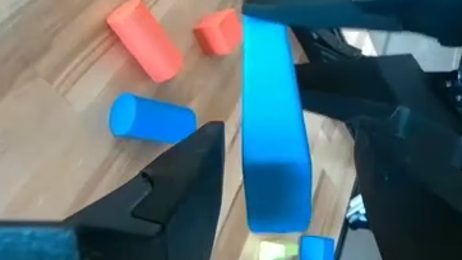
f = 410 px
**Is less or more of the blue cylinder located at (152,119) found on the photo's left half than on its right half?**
more

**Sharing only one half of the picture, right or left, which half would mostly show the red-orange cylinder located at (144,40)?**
left

